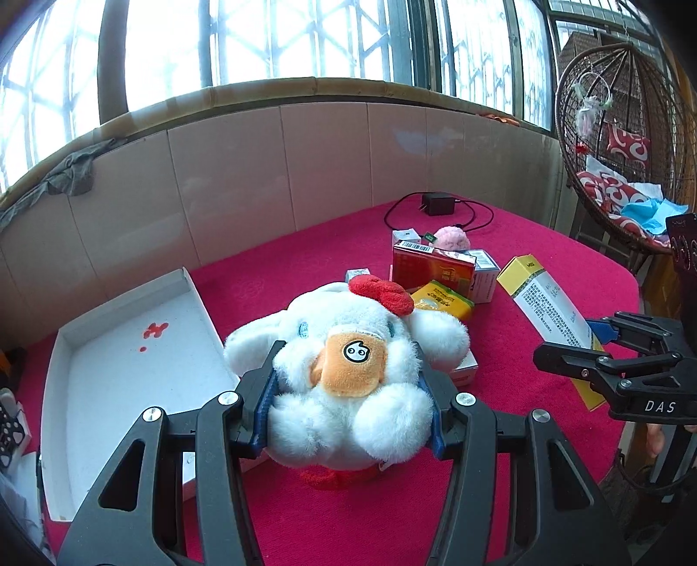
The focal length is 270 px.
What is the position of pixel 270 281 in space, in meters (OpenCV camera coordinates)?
(-0.110, -0.007, 0.388)

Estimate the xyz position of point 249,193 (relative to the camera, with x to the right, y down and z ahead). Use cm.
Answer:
(-17.0, -16.3, 43.8)

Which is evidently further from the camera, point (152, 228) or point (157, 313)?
point (152, 228)

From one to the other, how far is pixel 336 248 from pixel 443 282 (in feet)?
0.764

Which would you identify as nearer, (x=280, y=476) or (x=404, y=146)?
(x=280, y=476)

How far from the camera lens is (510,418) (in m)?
0.069

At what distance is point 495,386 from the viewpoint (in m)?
0.215

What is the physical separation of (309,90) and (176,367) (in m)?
0.536

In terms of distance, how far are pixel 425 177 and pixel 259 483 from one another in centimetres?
74.6

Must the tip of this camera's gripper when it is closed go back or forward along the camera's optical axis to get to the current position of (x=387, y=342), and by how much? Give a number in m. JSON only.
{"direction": "back", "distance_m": 0.026}

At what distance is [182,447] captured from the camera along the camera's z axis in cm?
6.3

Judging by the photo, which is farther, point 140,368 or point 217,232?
point 217,232

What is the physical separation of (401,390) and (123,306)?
0.431 meters

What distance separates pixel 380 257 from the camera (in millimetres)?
423

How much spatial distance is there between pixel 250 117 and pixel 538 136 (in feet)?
5.335

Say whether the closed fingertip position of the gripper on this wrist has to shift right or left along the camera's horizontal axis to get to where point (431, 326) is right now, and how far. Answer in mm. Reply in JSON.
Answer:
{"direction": "right", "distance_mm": 43}

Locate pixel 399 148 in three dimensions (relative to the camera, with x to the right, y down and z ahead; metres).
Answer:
(0.133, -0.335, 0.585)

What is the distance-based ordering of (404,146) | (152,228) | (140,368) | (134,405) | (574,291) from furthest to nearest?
1. (404,146)
2. (152,228)
3. (574,291)
4. (140,368)
5. (134,405)

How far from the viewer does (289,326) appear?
12.0 centimetres

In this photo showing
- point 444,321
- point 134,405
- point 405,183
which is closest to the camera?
point 444,321

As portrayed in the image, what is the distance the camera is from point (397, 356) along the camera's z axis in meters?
0.095

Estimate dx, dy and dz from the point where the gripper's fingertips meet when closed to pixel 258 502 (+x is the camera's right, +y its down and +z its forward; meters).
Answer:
(-0.064, 0.128, 0.015)

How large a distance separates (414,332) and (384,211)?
504 mm

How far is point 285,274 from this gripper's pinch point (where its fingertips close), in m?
0.289

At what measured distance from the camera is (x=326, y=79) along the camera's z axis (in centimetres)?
44.2

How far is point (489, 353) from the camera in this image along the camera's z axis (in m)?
0.249

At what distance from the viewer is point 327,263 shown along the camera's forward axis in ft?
1.372
